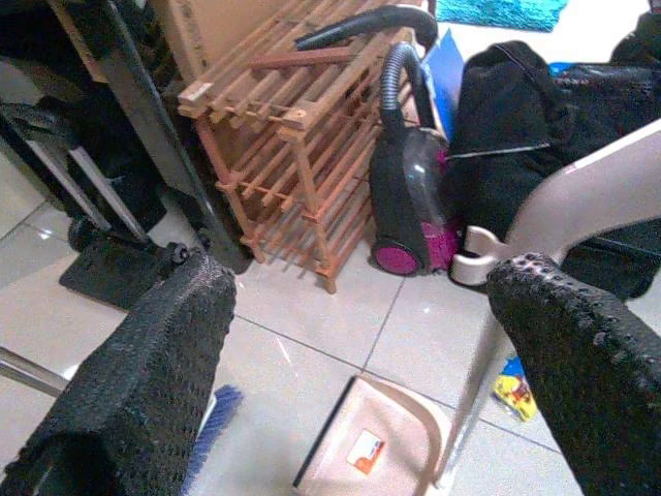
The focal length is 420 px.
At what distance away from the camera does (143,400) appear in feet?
0.199

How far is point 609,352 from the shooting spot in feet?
0.211

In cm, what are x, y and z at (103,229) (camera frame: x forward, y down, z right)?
(107.0, -4.0, -58.2)

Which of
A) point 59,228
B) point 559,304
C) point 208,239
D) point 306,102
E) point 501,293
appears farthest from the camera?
point 59,228

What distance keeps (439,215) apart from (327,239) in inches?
8.94

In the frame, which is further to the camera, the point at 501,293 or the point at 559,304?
the point at 501,293

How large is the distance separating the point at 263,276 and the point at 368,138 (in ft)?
1.332

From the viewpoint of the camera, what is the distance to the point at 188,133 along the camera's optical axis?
0.738 meters

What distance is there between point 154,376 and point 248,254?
0.961m

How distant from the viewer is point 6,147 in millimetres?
1097

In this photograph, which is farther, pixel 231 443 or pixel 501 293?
pixel 231 443

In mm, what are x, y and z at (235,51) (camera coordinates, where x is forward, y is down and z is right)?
(756, -354, -171)

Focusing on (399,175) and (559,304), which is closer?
(559,304)

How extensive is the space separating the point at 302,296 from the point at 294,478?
0.370 meters

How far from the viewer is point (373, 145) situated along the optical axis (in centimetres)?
83.9

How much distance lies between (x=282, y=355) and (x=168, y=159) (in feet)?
1.483

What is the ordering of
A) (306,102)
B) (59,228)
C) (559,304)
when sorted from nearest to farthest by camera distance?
(559,304)
(306,102)
(59,228)

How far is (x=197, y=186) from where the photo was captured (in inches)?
31.83

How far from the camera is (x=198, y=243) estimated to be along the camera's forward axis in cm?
110.6

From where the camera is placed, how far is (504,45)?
0.798 metres

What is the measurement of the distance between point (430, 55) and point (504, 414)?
684mm

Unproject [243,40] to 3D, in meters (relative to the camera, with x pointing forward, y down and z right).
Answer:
(0.770, -0.380, -0.161)

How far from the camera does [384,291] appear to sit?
36.54 inches
